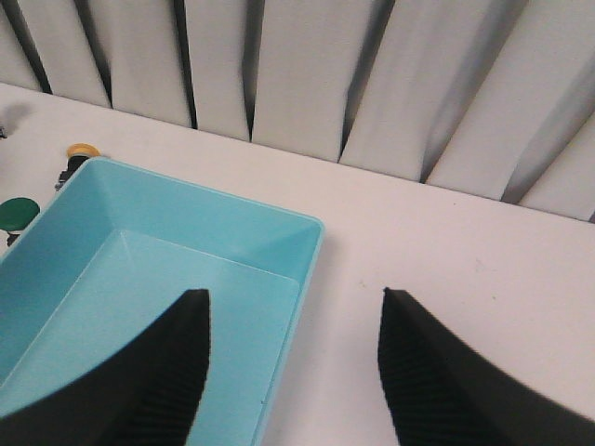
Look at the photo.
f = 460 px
the spot at [321, 161] distance from lens: 24.5 in.
the spot at [548, 324] distance from lens: 19.7 in.
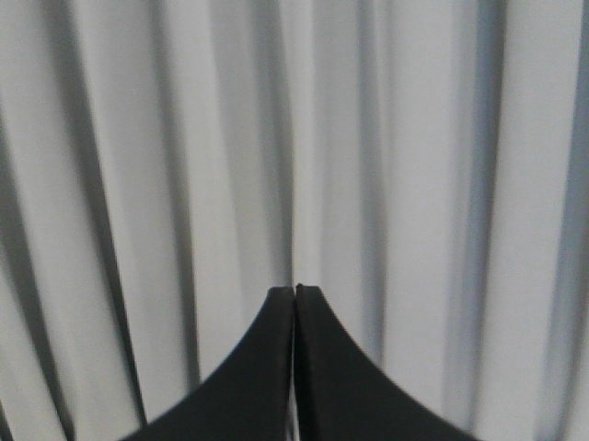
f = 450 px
the spot at [253, 290] distance from lens: 22.0 in.
the spot at [144, 179] distance from lens: 21.3 in.
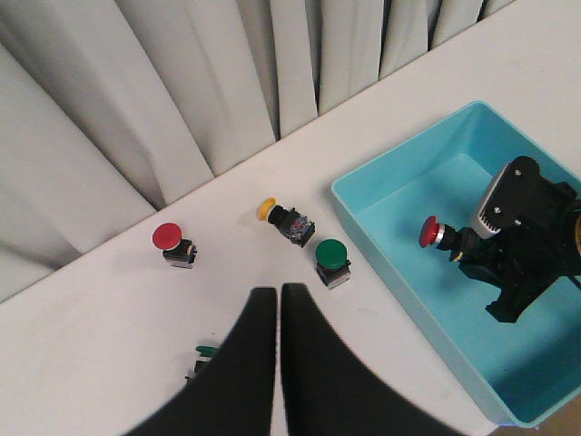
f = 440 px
the spot at [303, 82] distance from lens: 25.4 in.
the spot at [419, 411] distance from lens: 2.5 in.
